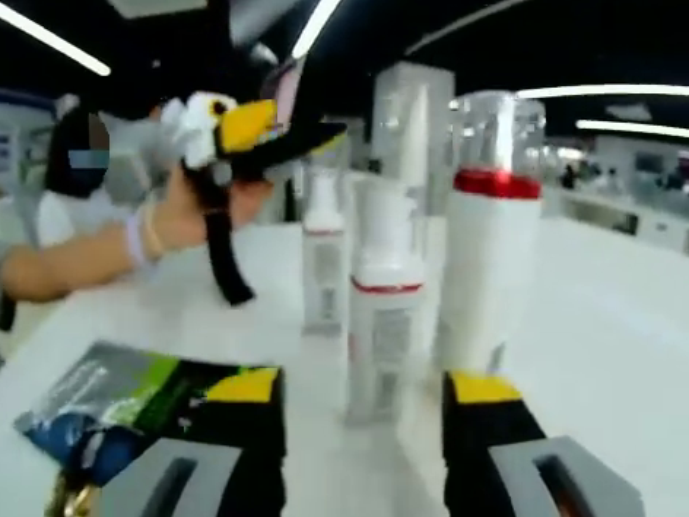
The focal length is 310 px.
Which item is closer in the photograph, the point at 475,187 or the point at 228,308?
the point at 475,187

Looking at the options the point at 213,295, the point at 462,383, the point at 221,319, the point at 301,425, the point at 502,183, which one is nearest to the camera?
the point at 462,383

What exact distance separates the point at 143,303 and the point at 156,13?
3386mm

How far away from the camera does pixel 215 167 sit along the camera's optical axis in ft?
0.837

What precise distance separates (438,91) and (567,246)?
15.345 ft

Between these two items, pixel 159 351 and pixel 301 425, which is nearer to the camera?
pixel 301 425

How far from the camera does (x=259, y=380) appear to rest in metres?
0.104

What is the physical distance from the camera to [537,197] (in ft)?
0.413

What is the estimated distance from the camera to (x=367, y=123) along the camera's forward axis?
495.8 cm

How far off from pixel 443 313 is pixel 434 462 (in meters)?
0.081

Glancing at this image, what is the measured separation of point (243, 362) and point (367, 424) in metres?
0.097

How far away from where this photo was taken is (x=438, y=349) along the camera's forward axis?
0.558ft

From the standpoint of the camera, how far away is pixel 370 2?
2680 millimetres

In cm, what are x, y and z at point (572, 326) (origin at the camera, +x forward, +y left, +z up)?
(22.7, -21.0, -6.7)

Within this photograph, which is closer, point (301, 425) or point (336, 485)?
point (336, 485)

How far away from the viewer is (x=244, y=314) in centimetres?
26.6

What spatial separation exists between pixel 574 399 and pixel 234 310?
0.282 meters

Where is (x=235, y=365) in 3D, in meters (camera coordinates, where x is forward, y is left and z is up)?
(0.194, 0.075, -0.073)

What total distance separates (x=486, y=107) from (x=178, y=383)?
0.231 metres

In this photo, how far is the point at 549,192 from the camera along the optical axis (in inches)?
84.57

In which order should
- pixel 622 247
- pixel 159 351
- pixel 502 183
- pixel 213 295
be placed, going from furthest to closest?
pixel 622 247 → pixel 213 295 → pixel 159 351 → pixel 502 183

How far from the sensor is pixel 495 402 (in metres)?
0.081

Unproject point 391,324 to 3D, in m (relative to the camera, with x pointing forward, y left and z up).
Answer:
(0.126, -0.019, -0.028)
